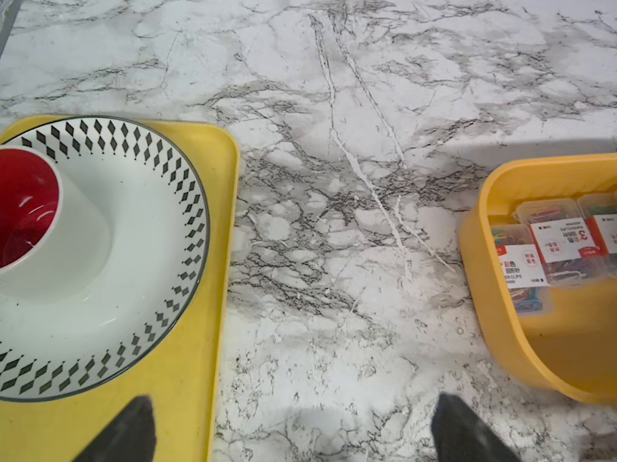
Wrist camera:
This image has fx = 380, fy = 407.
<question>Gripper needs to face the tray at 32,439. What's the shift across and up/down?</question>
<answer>Approximately 0.175 m left and 0.162 m down.</answer>
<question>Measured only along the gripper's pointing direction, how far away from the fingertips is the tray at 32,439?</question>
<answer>0.096 m.</answer>
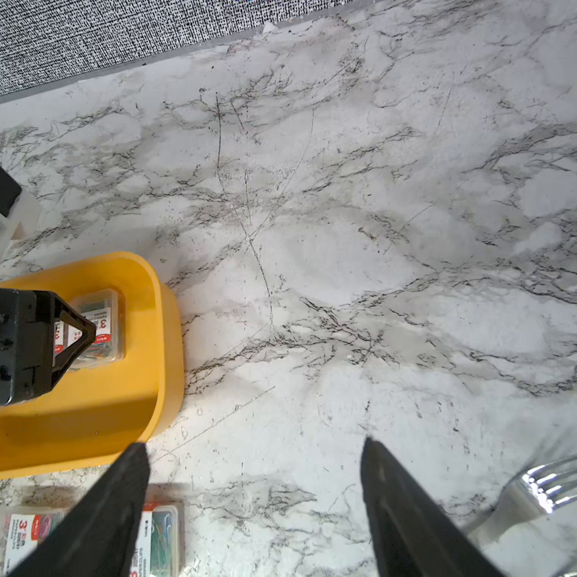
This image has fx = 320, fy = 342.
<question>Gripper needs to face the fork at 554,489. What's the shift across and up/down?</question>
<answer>Approximately 0.214 m right and 0.141 m down.</answer>
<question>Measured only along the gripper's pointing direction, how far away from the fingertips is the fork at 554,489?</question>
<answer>0.084 m.</answer>
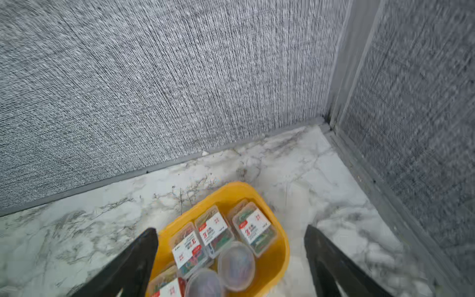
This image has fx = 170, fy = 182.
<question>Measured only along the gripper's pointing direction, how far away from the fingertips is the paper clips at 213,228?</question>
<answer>0.145 m.</answer>
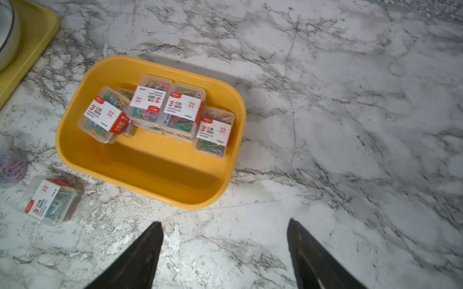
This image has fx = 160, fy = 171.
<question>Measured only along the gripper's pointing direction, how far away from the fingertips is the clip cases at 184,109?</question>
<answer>0.164 m.</answer>
